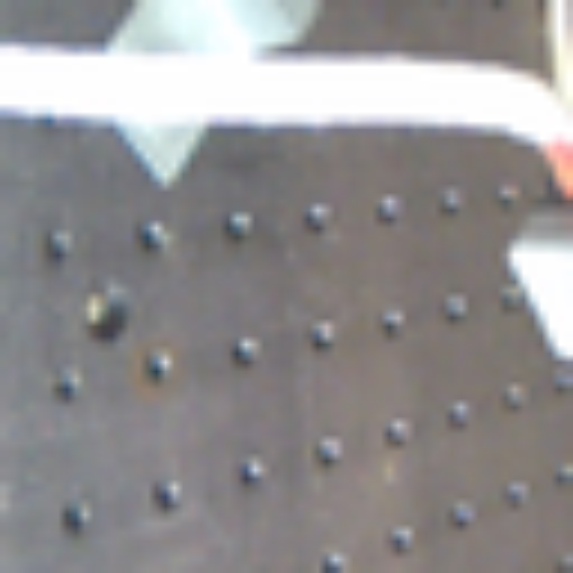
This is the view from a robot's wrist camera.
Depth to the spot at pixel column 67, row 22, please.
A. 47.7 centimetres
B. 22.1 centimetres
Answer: B. 22.1 centimetres
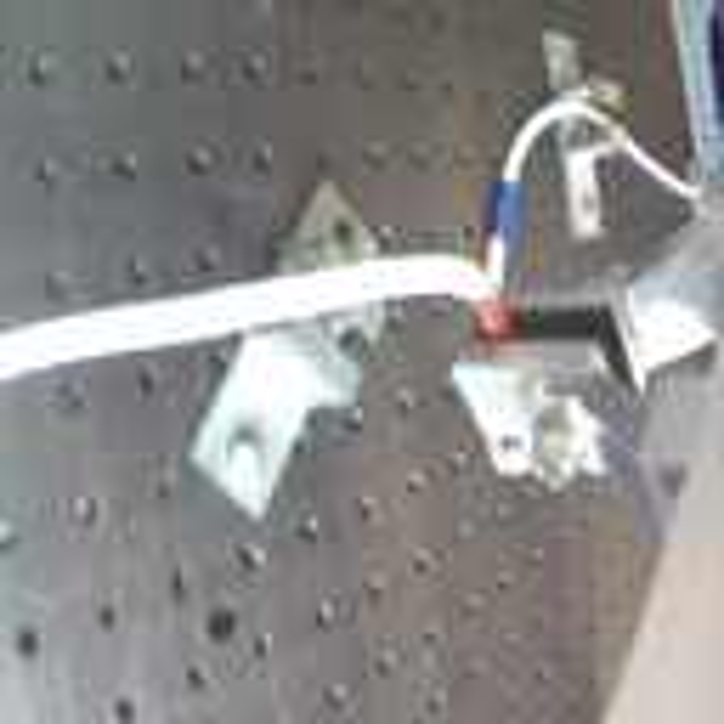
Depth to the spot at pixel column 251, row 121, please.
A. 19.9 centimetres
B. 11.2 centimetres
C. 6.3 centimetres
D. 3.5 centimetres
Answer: A. 19.9 centimetres
